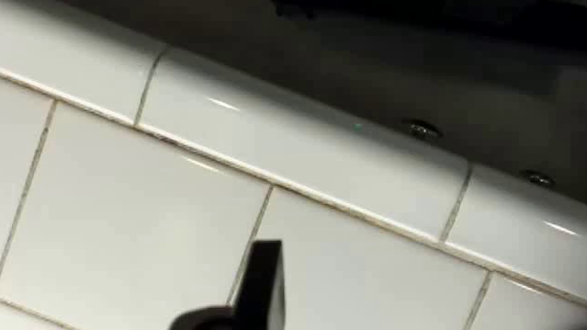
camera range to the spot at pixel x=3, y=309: 34.5 centimetres
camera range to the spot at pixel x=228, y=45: 98.6 centimetres
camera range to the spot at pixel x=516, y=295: 30.8 centimetres
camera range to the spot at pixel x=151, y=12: 99.8 centimetres
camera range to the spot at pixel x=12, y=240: 34.2 centimetres
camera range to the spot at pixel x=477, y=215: 30.7 centimetres
